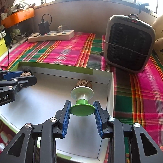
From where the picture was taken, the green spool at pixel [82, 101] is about 10.5 centimetres away.
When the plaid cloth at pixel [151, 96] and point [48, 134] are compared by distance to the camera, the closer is point [48, 134].
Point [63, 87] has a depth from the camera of 17.0 centimetres.
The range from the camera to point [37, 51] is 29.0 centimetres.
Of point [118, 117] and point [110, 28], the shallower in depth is point [118, 117].
